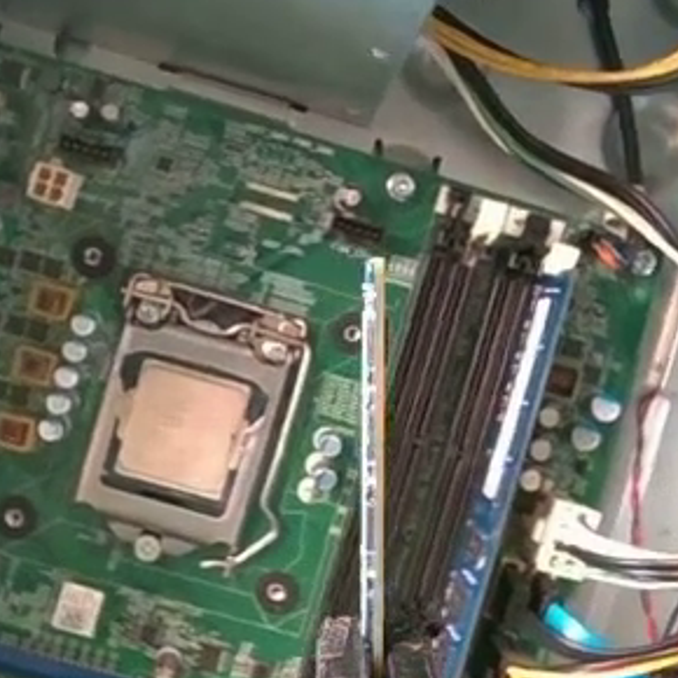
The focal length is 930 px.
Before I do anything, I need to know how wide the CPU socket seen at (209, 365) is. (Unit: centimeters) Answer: A grasp on the CPU socket seen at (209, 365) requires a jaw opening of about 5.1 centimeters.
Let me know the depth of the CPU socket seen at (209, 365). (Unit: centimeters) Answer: The depth of the CPU socket seen at (209, 365) is 25.7 centimeters.
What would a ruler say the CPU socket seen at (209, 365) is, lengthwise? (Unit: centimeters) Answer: The span of the CPU socket seen at (209, 365) along its longest direction is 7.2 centimeters.
